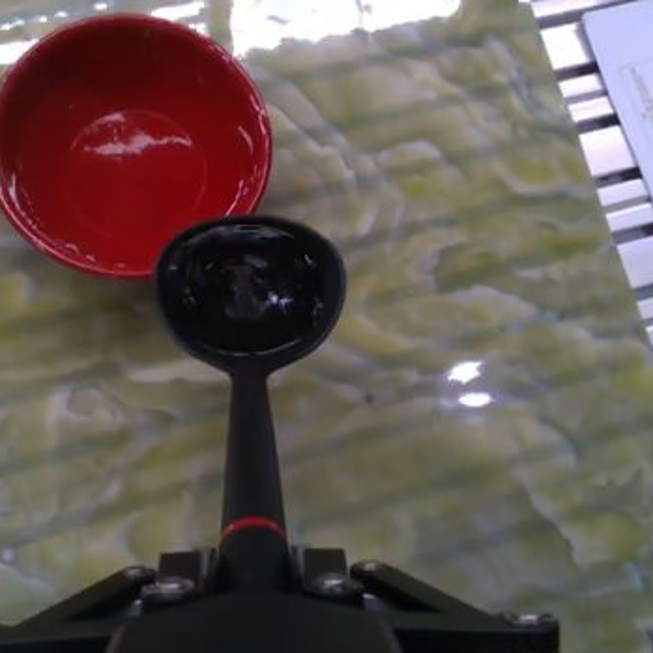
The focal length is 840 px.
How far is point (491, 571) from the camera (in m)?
0.51
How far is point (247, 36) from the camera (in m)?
0.56
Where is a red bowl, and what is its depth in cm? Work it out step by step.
Position in the image: (128, 133)
Edge pixels: (5, 215), (241, 66)
Size in pixels = sqrt((241 - 5)^2 + (215 - 66)^2) = 279 px
Actual size: about 16.2 cm
Depth = focal length * actual size / size in pixels = 840 * 16.2 / 279 = 48.8 cm
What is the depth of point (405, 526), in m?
0.51
